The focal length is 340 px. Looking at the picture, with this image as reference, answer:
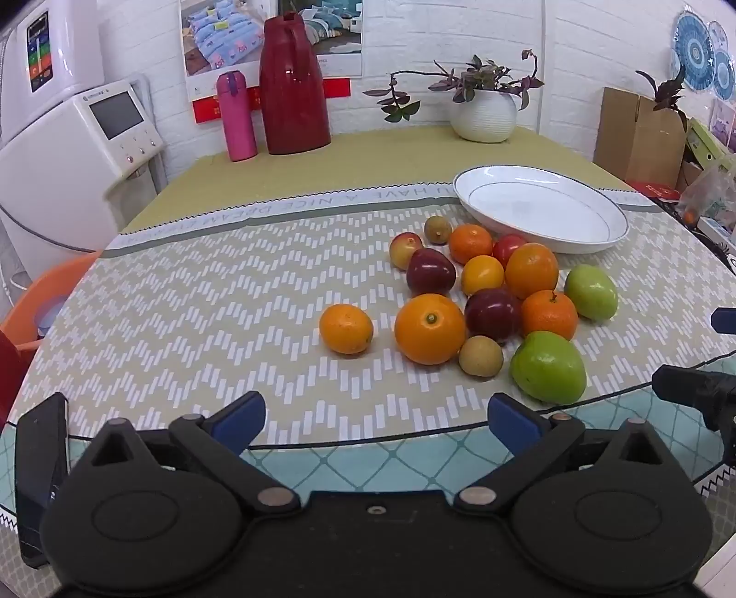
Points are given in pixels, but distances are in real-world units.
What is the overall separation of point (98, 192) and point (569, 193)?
0.812m

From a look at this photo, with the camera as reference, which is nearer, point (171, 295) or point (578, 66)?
point (171, 295)

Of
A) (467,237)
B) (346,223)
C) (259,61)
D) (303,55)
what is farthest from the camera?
(259,61)

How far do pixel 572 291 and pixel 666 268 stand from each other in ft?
0.611

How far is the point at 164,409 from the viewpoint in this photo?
19.1 centimetres

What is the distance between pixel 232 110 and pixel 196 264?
17.34 inches

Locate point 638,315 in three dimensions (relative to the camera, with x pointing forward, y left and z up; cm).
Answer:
(23.0, -22.2, 0.0)

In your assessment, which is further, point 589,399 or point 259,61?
point 259,61

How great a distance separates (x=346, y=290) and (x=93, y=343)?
0.820ft

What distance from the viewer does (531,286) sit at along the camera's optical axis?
0.737 ft

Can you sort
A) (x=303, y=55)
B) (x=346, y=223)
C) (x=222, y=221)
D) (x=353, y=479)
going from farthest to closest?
1. (x=303, y=55)
2. (x=222, y=221)
3. (x=346, y=223)
4. (x=353, y=479)

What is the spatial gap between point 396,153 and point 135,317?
0.482m

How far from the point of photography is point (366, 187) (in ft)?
1.399

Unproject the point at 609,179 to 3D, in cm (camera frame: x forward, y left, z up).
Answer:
(47.4, -41.4, 24.3)

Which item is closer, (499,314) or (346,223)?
(499,314)

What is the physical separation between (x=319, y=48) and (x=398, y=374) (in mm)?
720

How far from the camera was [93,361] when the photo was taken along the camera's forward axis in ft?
0.730

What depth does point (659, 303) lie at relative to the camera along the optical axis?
0.238 m

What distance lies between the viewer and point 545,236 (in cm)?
25.6

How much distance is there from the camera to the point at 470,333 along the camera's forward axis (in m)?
0.219

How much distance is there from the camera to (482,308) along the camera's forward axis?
0.201 meters

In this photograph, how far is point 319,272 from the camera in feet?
0.951

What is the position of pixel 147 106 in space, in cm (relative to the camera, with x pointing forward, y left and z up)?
(55.5, 54.2, 49.3)
